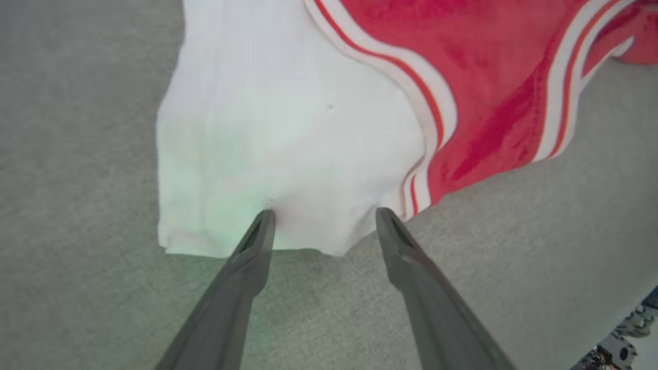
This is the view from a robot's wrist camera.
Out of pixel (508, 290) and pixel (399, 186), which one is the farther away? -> pixel (508, 290)
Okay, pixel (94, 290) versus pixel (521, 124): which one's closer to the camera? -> pixel (94, 290)
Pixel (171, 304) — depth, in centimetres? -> 11.3
